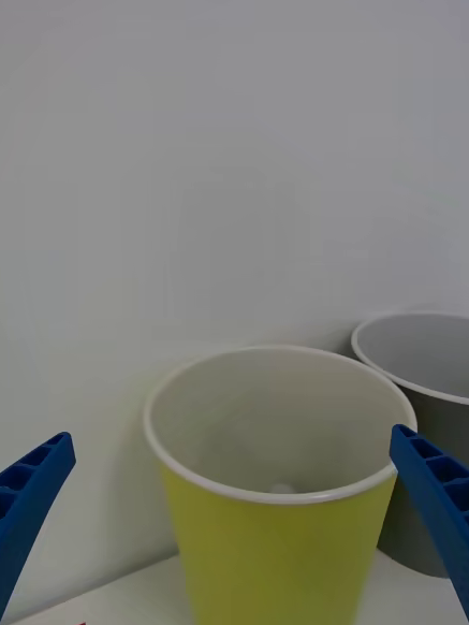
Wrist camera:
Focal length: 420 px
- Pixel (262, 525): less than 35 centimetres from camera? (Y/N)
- Y
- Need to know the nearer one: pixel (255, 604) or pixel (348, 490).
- Pixel (348, 490)
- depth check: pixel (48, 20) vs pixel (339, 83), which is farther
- Pixel (339, 83)
